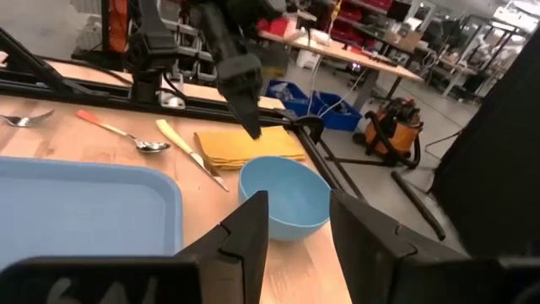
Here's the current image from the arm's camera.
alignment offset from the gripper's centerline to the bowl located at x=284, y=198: 0.4 in right, then 6.9 in down.
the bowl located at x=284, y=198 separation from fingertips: 13.7 in.
